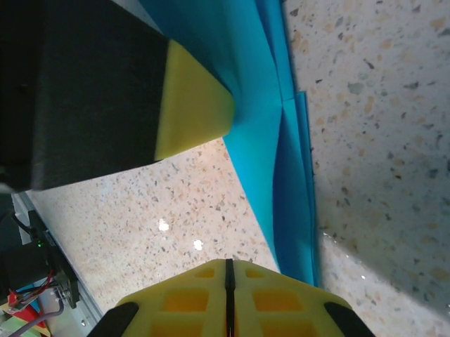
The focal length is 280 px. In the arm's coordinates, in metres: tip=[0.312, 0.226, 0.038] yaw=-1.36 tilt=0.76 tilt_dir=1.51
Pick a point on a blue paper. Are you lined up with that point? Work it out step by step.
Blue paper: pixel (235, 38)
Where the gripper would land if it went straight down: (279, 239)
Error right in the image ≈ -0.020 m
Error up in the image ≈ 0.079 m
Image right, in the arm's axes = (cos(yaw), sin(yaw)) = (cos(-1.36), sin(-1.36)) = (0.209, -0.978)
Image up, in the arm's axes = (-sin(yaw), cos(yaw)) = (0.978, 0.209)
Move = error right × image right + error up × image up = -0.020 × (0.209, -0.978) + 0.079 × (0.978, 0.209) = (0.073, 0.036) m
New position = tip + move = (0.312, 0.226) + (0.073, 0.036) = (0.385, 0.262) m
Distance to move = √(0.073² + 0.036²) = 0.081 m
Lined up (within 0.02 m)? 0.081 ≥ 0.02, so no
